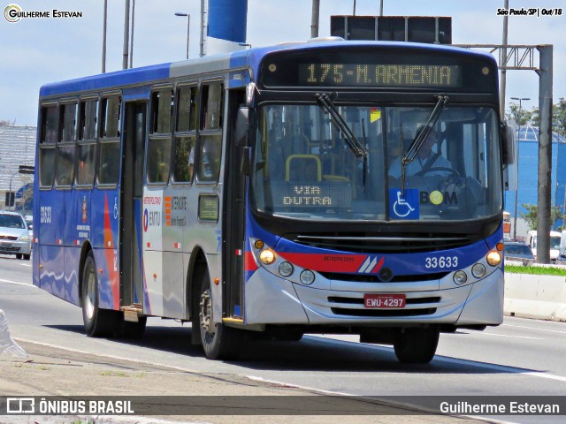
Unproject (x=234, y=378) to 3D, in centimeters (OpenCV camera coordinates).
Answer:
(-42, 145, 1273)

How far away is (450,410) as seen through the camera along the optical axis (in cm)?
1095

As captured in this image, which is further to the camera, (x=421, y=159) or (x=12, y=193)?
(x=12, y=193)

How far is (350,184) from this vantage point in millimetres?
14289

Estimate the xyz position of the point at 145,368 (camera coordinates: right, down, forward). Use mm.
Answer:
(-1264, 1443, 13461)

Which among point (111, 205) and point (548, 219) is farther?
point (548, 219)

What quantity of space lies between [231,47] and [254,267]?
3660cm

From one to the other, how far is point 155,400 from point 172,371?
3.27 meters

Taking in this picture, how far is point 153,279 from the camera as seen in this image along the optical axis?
1702 centimetres

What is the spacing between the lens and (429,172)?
47.4 feet

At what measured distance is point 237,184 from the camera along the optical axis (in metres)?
14.8

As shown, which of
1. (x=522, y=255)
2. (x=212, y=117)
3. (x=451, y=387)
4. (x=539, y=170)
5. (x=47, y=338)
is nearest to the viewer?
(x=451, y=387)

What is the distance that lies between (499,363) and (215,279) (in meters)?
3.43

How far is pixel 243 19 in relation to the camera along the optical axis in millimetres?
50844

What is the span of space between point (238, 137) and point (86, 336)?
597 cm

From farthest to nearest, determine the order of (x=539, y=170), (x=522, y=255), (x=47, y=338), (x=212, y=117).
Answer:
(x=522, y=255) > (x=539, y=170) > (x=47, y=338) > (x=212, y=117)

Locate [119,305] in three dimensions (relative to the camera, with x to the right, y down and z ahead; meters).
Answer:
(-2.01, 1.15, 18.02)

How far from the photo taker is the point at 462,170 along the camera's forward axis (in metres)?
14.5

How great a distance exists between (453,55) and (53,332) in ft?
24.5

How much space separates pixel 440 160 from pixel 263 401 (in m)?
4.77

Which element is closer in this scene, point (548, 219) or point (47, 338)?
point (47, 338)

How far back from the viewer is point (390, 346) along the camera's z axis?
19062mm

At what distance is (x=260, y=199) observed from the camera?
14.3 m
